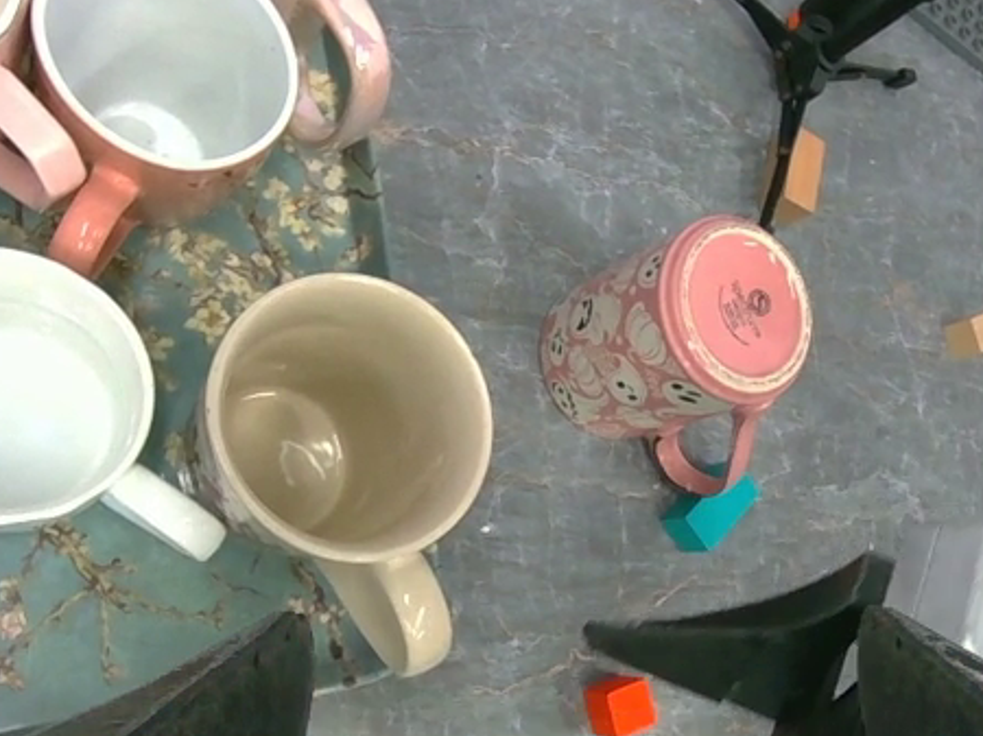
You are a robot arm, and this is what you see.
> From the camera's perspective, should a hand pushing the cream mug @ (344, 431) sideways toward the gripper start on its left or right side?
left
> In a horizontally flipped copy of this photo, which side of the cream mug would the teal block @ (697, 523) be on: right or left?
left
